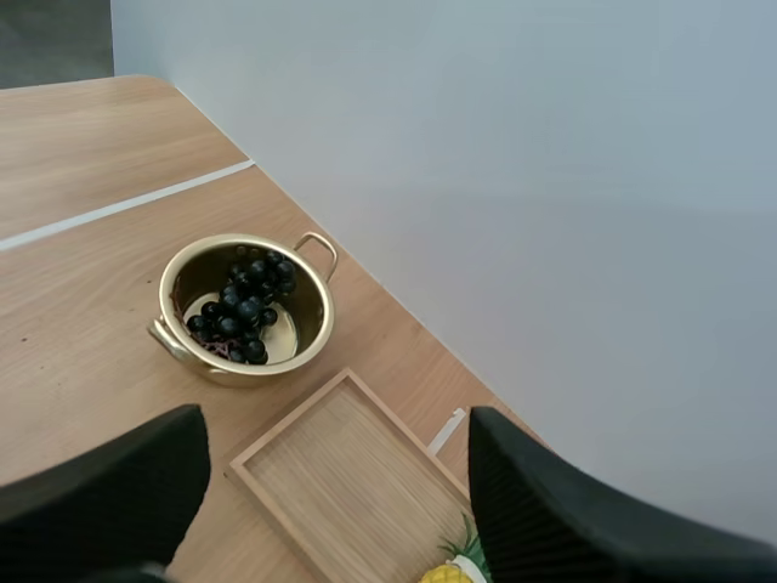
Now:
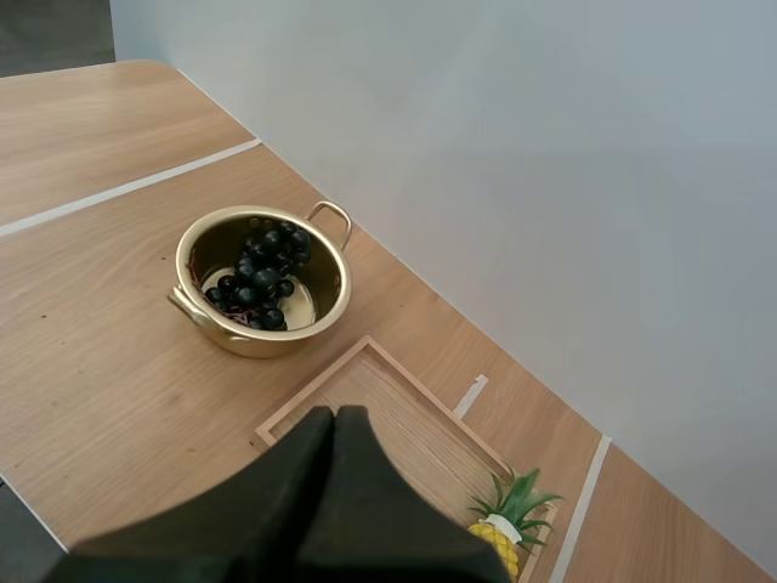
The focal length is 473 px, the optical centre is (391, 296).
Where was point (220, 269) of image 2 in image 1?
[204, 294]
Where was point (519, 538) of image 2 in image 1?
[483, 582]
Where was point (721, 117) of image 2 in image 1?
[698, 181]
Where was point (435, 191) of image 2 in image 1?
[422, 226]
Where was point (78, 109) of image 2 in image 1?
[73, 125]
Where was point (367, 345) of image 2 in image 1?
[346, 377]
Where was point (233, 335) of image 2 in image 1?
[212, 368]
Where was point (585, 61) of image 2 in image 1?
[571, 116]
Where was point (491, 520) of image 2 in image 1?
[457, 561]
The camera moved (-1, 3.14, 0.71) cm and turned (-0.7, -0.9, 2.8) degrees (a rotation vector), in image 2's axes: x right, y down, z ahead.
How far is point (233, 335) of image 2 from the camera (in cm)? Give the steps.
Same point in image 1: (212, 368)
Lens distortion: small
Corrected for the turn = (212, 368) rotated by (0.7, 0.9, -2.8) degrees = (224, 370)
Parallax in y = 370 - 335 = 35 px
Pixels from centre = 370 - 296 = 74 px
Depth = (focal length × move down - pixels from centre × move ahead) / parallax = (473 × 3.14 - 74 × 0.71) / 35 = (1485.22 - 52.54) / 35 = 1432.68 / 35 = 40.9 cm
